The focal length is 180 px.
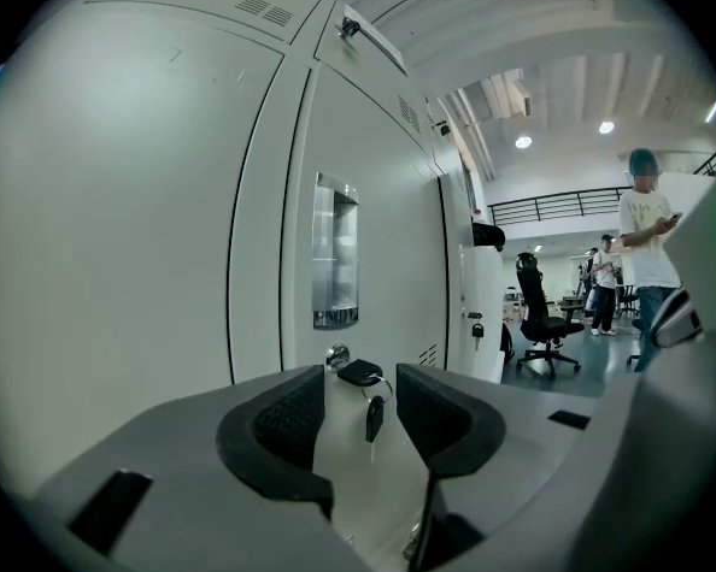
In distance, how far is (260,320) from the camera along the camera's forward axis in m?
0.10

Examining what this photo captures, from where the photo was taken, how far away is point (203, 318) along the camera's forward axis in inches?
3.16

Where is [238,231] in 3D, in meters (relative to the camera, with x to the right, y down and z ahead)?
(-0.070, -0.031, 0.092)

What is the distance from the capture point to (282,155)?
10.7 centimetres

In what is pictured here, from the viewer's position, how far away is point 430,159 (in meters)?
0.30

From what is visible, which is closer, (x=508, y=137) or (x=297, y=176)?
(x=297, y=176)

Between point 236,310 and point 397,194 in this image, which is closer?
point 236,310

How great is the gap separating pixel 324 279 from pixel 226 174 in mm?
95

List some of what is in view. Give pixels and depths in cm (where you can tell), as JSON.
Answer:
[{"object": "black-headed key", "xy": [358, 375]}, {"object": "lock", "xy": [336, 357], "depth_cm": 13.4}]

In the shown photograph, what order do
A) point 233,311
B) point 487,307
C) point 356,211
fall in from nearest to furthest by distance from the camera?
point 233,311 < point 356,211 < point 487,307

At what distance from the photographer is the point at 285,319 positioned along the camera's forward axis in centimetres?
11.2

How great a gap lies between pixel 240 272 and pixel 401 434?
9.02 inches

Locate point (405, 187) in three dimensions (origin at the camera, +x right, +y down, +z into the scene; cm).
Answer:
(6.4, -13.4, 22.2)

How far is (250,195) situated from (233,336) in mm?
85

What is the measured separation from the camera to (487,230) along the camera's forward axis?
0.57 meters

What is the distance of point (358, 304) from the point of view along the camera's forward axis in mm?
155

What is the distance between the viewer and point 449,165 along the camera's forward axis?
1.318 feet

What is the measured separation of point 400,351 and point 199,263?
20.2cm
